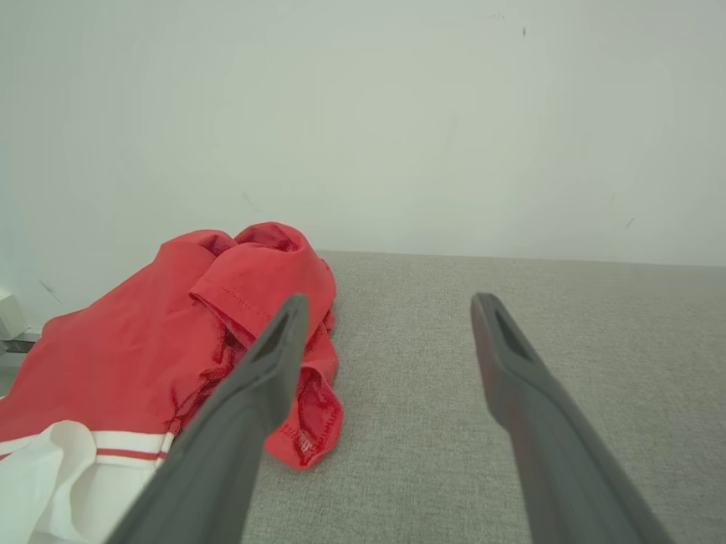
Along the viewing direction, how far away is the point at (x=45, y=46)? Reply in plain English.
The range from the camera to the point at (x=45, y=46) is 0.638 m.
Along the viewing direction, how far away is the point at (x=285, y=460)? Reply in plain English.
The range from the camera to the point at (x=285, y=460) is 0.216 m.
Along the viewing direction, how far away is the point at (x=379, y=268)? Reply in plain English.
The range from the camera to the point at (x=379, y=268) is 0.444 m.
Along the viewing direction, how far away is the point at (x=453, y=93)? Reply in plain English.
The range from the camera to the point at (x=453, y=93) is 0.558 m.
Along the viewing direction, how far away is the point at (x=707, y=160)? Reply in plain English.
The range from the camera to the point at (x=707, y=160) is 0.529 m.
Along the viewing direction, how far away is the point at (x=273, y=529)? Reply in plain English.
The range from the camera to the point at (x=273, y=529) is 0.200 m.
